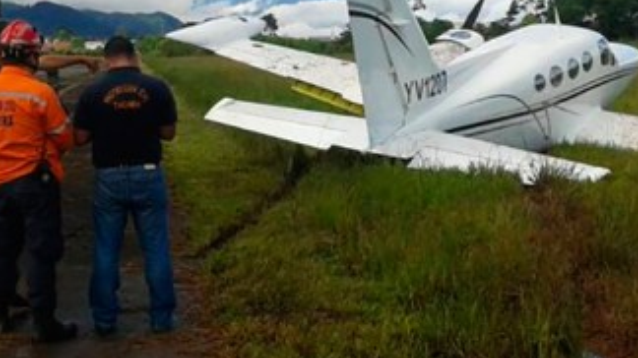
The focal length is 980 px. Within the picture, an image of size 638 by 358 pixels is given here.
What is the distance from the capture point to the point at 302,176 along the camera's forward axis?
40.2 feet

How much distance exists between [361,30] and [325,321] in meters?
6.16

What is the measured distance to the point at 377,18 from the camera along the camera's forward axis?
38.7ft

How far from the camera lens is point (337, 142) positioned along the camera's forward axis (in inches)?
469

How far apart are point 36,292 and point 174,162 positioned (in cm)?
872

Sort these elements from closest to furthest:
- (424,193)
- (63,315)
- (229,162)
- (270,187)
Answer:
(63,315) → (424,193) → (270,187) → (229,162)

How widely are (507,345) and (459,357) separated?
0.27m

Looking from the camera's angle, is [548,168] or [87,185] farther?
[87,185]

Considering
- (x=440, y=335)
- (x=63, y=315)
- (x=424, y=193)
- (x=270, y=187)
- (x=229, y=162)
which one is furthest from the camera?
(x=229, y=162)

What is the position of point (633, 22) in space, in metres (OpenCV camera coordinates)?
(22.80, -11.41, 71.98)

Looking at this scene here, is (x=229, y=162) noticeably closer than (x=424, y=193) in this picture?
No

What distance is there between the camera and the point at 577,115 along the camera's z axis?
1518cm

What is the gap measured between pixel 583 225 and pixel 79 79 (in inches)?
1654

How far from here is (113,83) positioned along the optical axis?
6209 mm

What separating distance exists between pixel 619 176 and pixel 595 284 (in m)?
4.67

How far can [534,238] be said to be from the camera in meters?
7.89

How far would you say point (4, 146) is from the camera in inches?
236

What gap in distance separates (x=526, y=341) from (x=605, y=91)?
1119 centimetres

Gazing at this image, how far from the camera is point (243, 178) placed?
1296 cm

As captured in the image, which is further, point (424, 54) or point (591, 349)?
point (424, 54)

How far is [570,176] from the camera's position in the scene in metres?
10.4

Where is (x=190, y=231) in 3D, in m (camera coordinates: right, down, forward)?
(-1.27, 0.51, 9.60)

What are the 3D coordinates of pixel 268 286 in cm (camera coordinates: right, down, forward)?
(-36, 77, 709)
